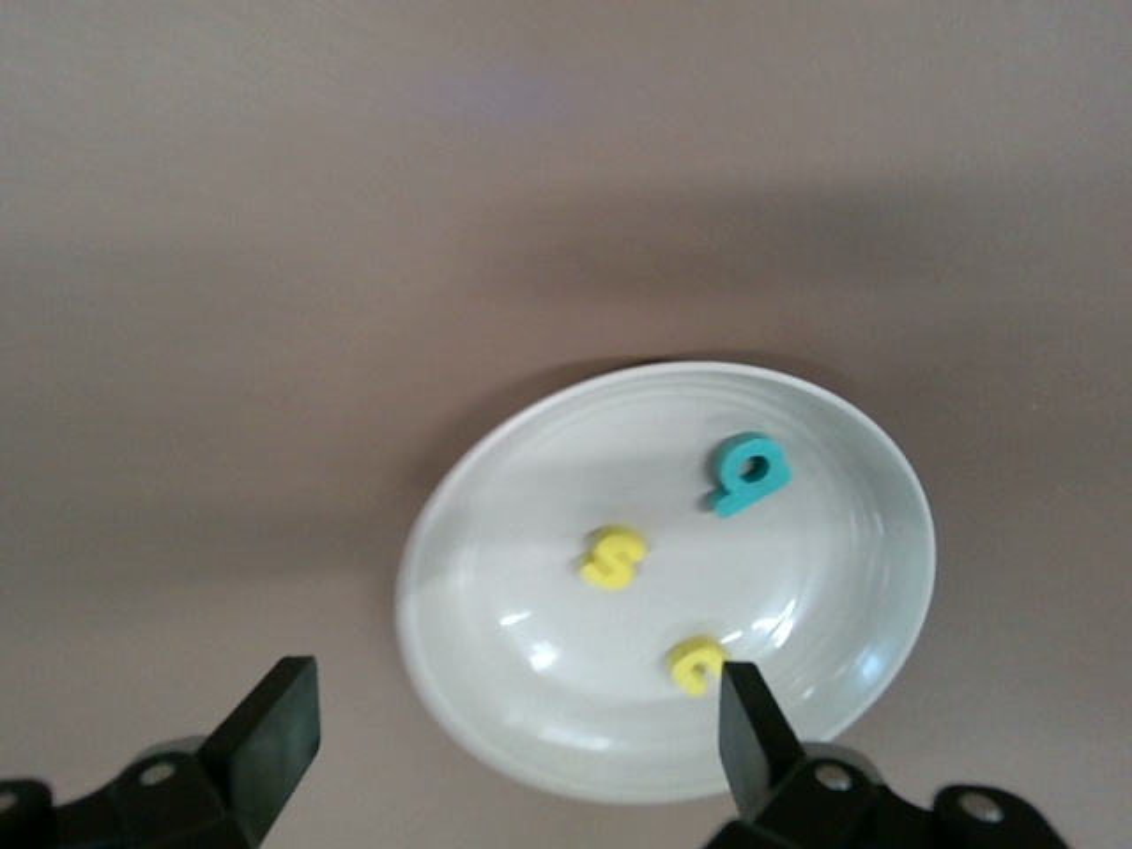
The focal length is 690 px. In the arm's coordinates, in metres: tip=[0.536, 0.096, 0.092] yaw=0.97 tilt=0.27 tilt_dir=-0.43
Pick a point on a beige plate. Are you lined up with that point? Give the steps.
Beige plate: at (480, 533)
Spot straight below the gripper: (525, 493)
Gap right in the image: about -0.017 m
Gap up in the image: about -0.015 m
Image right, in the arm's axes = (cos(yaw), sin(yaw)) = (cos(0.97), sin(0.97)) = (0.565, 0.825)
Image up, in the arm's axes = (-sin(yaw), cos(yaw)) = (-0.825, 0.565)
Move = gap right * image right + gap up * image up = -0.017 * (0.565, 0.825) + (-0.015) * (-0.825, 0.565) = (0.003, -0.022) m
New position = tip + move = (0.536, 0.096) + (0.003, -0.022) = (0.539, 0.074) m
Distance to move = sqrt(0.003^2 + (-0.022)^2) = 0.022 m
Lined up (within 0.02 m)? 0.022 >= 0.02, so no
